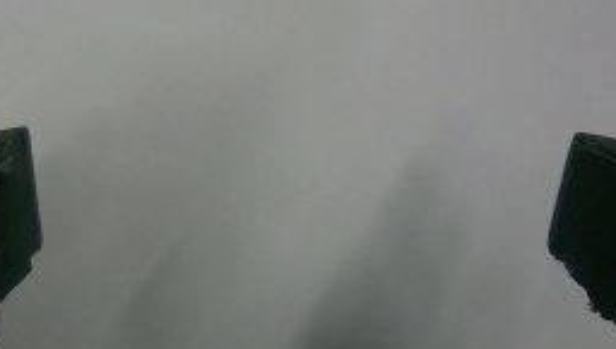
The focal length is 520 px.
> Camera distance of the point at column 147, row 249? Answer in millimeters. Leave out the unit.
130
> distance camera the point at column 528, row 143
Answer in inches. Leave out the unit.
6.3
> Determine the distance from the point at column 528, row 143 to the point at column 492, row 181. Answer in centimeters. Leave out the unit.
1.8
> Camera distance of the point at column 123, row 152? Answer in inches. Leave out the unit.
5.4
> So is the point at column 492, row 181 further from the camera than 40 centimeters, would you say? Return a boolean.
false
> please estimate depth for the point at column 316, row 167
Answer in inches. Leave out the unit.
5.8
